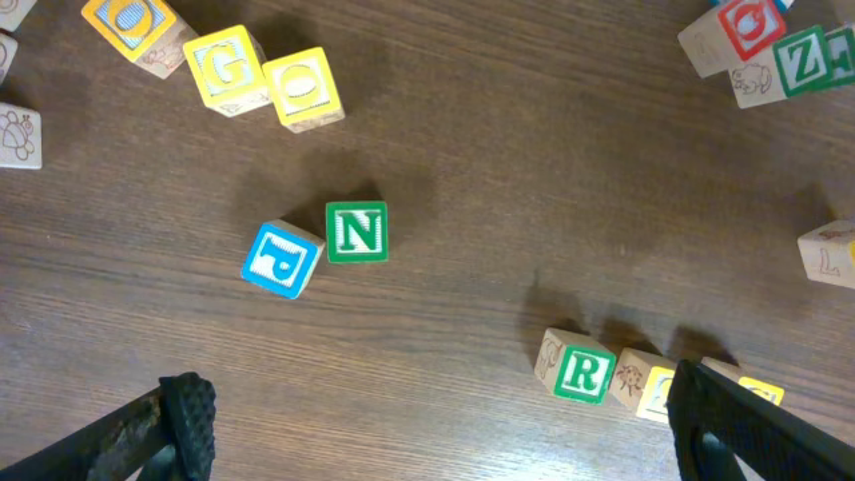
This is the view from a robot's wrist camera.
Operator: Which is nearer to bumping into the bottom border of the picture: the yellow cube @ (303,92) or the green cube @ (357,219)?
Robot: the green cube
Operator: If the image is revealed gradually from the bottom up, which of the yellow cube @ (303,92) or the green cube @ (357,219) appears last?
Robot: the yellow cube
